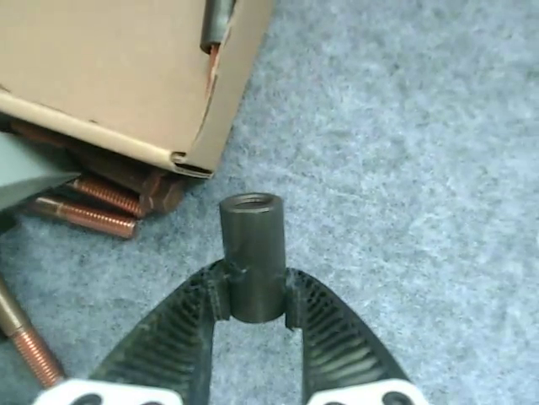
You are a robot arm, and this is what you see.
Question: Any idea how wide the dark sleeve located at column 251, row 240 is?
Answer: Close to 1.6 cm.

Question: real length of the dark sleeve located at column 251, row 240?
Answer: Around 3.6 cm, longest side.

